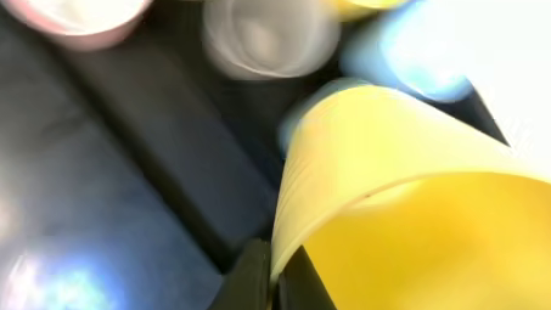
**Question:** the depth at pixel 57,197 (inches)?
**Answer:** 10.9 inches

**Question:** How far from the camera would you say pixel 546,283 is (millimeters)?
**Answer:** 103 millimeters

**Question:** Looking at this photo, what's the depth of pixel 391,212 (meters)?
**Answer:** 0.144 meters

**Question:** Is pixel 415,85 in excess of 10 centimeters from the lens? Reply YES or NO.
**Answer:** YES

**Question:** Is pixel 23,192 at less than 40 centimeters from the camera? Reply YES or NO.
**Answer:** YES

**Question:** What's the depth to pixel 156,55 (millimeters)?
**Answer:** 303 millimeters

